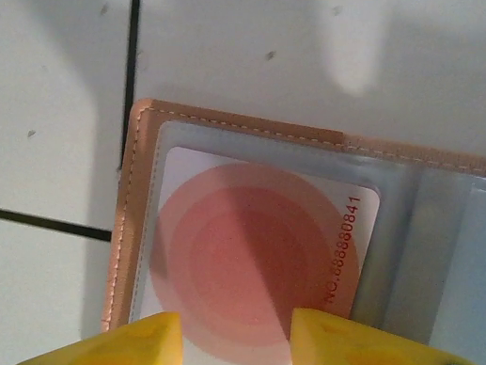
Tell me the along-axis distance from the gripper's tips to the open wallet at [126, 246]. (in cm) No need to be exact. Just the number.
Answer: 3
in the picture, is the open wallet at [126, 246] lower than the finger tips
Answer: no
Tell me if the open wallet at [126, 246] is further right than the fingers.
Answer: no
